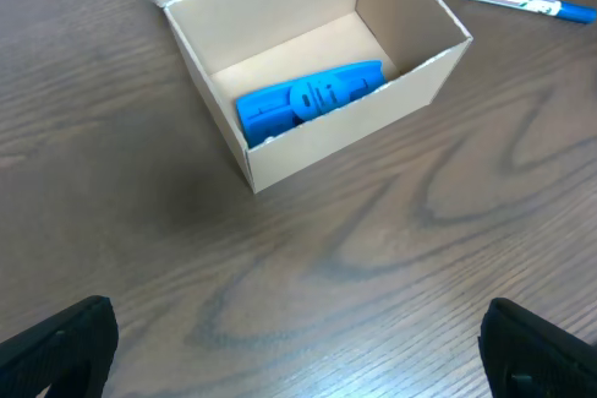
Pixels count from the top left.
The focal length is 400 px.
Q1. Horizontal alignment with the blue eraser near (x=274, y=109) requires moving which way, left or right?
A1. left

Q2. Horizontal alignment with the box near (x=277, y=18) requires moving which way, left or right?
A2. left

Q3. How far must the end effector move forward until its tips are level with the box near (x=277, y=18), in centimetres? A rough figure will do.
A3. roughly 33 centimetres

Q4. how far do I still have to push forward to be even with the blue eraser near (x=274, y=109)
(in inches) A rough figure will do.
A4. roughly 11 inches

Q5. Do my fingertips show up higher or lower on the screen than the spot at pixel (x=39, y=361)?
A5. higher

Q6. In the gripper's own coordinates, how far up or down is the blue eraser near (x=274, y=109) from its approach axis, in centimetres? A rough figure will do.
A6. down 3 centimetres

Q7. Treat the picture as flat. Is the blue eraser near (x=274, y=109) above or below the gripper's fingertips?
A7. above

